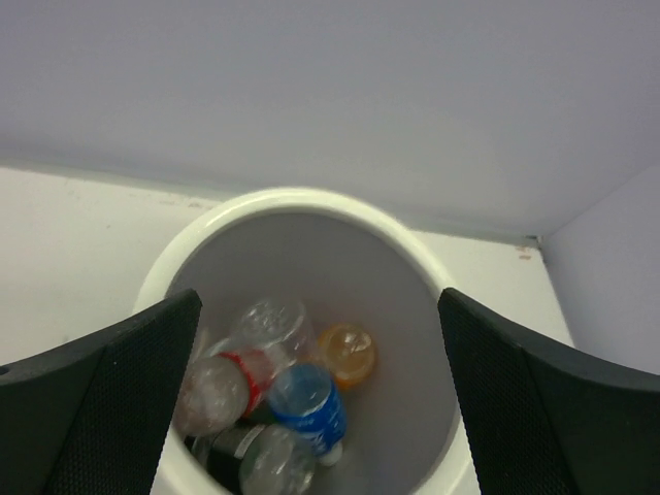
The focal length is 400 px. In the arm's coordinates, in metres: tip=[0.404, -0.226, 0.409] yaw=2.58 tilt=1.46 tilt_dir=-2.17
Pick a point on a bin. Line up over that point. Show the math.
Bin: pixel (322, 246)
Spot straight below the gripper: (233, 432)
Gap right in the picture ~ 0.045 m
Gap up in the picture ~ 0.135 m
Picture right, in the arm's axes = (cos(yaw), sin(yaw)) = (cos(2.58), sin(2.58)) = (-0.846, 0.533)
Picture up, in the arm's axes = (-sin(yaw), cos(yaw)) = (-0.533, -0.846)
Move = gap right * picture right + gap up * picture up = 0.045 * (-0.846, 0.533) + 0.135 * (-0.533, -0.846) = (-0.110, -0.090) m
Target = tip + move = (0.404, -0.226) + (-0.110, -0.090) = (0.294, -0.316) m
Distance to move = sqrt((-0.110)**2 + (-0.090)**2) = 0.142 m
Lined up to begin with (within 0.02 m)? 0.142 >= 0.02, so no
